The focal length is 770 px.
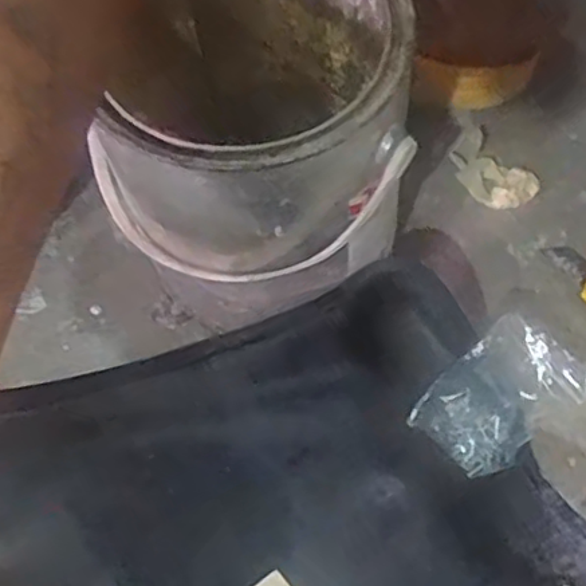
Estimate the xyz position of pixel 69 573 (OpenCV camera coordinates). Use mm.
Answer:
(-84, 106, 308)

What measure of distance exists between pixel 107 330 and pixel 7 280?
11.31 inches

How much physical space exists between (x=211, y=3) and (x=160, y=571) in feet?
1.012

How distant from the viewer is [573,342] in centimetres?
48.0

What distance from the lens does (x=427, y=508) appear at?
1.370ft

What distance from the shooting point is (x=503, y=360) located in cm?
43.2

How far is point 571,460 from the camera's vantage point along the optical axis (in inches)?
17.85

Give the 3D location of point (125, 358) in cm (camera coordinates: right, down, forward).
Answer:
(-10.5, 4.0, 50.0)

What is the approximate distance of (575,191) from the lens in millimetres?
532

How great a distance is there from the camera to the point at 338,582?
0.366 m

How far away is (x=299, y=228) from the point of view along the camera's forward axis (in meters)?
0.380

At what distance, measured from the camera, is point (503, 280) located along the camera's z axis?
50.7cm

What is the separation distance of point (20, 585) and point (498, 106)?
0.439 meters

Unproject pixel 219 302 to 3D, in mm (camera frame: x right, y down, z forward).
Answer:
(-41, 4, 453)

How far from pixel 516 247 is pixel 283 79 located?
0.194 metres

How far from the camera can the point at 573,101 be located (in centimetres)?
56.7

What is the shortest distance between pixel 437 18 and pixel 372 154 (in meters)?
0.200
